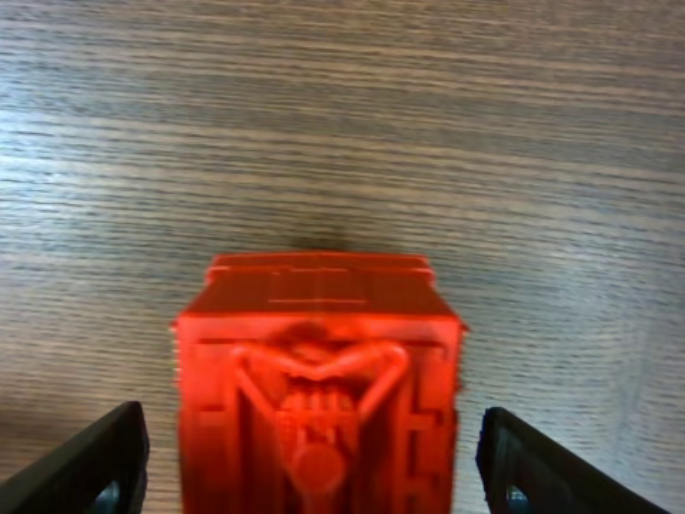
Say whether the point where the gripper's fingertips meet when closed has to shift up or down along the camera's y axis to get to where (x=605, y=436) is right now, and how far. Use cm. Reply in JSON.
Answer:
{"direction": "down", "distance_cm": 2.3}

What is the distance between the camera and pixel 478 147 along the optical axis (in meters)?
0.133

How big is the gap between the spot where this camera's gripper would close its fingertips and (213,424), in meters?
0.030

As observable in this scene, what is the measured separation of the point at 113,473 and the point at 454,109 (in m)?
0.119

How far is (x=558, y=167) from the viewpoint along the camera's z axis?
13.6cm

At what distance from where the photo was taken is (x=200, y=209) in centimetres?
13.2

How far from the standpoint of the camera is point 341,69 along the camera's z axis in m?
0.128

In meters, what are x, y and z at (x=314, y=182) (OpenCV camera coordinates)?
(-0.008, -0.021, 0.132)

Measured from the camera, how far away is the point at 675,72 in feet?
0.435

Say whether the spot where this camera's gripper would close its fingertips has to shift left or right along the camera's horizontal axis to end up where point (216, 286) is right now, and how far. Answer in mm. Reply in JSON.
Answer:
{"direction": "left", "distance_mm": 19}

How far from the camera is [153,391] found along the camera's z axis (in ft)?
0.463

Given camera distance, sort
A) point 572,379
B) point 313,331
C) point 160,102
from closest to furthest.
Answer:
point 313,331 < point 160,102 < point 572,379

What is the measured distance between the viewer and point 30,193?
0.129 m

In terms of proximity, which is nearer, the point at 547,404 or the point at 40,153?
the point at 40,153

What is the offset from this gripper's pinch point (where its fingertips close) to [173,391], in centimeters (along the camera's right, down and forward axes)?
(-4.8, 0.7, 4.7)

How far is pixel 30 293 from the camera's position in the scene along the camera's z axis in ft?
0.439

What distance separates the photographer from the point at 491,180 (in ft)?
0.444

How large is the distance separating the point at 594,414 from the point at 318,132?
0.405ft

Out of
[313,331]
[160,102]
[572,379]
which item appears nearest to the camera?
[313,331]

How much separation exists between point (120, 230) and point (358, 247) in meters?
0.070

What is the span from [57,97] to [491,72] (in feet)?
0.398

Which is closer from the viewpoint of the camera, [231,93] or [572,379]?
[231,93]

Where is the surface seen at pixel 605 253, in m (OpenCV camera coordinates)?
(0.078, -0.001, 0.141)

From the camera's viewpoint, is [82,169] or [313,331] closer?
[313,331]

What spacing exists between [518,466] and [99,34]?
14.3 centimetres

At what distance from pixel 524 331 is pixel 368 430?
0.089m

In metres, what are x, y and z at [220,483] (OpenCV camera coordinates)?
(-0.020, 0.036, 0.073)
